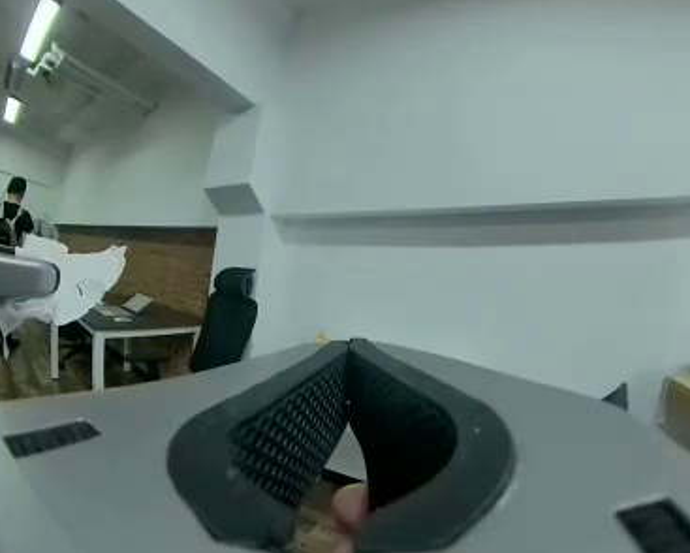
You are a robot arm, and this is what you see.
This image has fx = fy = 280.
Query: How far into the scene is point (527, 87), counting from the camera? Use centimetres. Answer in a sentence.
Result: From the viewpoint of this photo, point (527, 87) is 95.1 cm away.
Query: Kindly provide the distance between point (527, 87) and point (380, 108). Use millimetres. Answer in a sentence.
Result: In the real scene, point (527, 87) and point (380, 108) are separated by 727 mm, point to point.
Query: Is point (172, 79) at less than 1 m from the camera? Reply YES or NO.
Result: NO
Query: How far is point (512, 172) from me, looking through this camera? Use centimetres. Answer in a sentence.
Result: Point (512, 172) sits 101.0 cm from the camera.
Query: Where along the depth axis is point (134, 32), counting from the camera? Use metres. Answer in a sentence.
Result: The depth of point (134, 32) is 0.770 m.
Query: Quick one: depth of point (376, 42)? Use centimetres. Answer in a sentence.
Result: The range from the camera to point (376, 42) is 127.6 cm.
